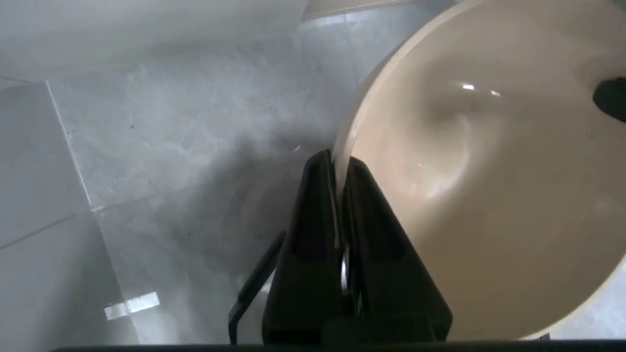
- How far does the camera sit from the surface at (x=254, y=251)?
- 0.694 m or so.
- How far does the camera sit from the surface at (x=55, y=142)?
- 0.570 m or so.
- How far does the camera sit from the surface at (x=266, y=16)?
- 0.414 m or so.
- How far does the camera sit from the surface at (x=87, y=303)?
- 0.556 m or so.
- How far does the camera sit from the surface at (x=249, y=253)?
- 0.693 m or so.
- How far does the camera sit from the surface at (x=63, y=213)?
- 0.545 m or so.
